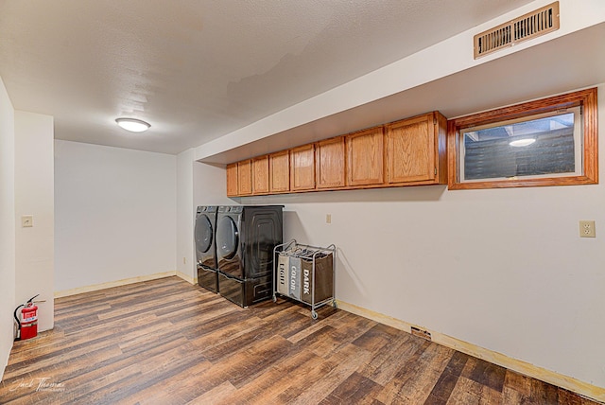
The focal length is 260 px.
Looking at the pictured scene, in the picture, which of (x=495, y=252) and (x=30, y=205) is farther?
(x=30, y=205)

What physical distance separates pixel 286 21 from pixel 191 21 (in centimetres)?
53

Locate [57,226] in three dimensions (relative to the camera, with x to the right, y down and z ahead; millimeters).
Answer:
(-3632, 357, 3920)

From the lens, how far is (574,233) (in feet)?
6.23

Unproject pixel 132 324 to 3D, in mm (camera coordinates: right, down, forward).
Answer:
(-1924, 1377, 3002)

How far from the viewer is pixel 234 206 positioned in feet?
12.0

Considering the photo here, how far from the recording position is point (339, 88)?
7.49ft

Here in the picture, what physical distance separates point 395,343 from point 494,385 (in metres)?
0.79

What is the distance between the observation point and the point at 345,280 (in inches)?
132

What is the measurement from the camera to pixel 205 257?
14.0ft

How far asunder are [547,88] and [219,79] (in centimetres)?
242

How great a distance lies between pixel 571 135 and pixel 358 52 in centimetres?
169

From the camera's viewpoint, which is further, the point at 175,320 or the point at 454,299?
the point at 175,320

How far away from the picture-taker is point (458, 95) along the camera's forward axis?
1967 millimetres

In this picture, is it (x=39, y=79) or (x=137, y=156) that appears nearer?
(x=39, y=79)

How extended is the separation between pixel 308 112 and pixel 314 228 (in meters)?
1.70

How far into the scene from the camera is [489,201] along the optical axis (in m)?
2.26

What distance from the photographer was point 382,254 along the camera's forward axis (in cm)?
298

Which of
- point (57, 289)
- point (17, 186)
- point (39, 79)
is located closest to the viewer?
point (39, 79)

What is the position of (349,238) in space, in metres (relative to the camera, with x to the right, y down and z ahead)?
(0.58, 0.45, 3.30)

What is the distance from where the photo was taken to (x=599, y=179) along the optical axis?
1.81m

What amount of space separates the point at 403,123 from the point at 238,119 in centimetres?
184

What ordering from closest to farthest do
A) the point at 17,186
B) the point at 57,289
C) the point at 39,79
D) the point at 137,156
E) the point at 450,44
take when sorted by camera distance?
the point at 450,44, the point at 39,79, the point at 17,186, the point at 57,289, the point at 137,156
